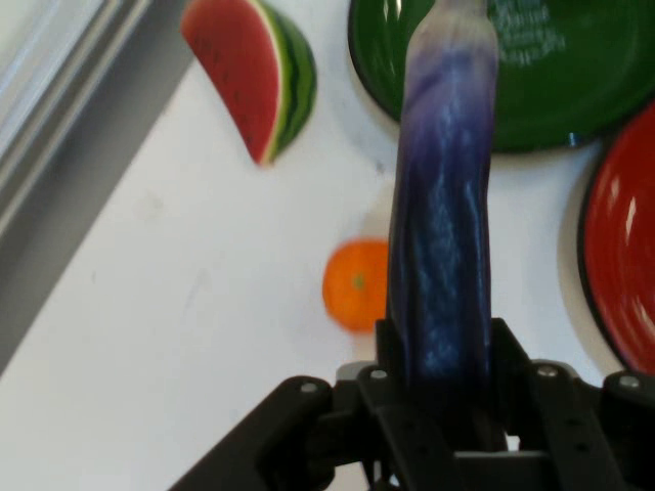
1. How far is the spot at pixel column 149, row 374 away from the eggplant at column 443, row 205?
35.2 centimetres
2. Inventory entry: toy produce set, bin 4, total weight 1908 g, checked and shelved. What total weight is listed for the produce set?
1908 g
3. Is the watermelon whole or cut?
The watermelon is cut into a wedge.
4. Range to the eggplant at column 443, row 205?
16.0 centimetres
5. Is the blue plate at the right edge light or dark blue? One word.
Red
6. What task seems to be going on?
The gripper seems to be moving a purple eggplant near the plates.
